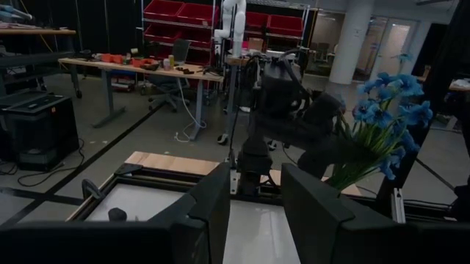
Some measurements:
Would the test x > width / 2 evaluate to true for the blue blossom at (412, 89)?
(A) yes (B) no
A
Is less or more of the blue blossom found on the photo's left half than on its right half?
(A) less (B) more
A
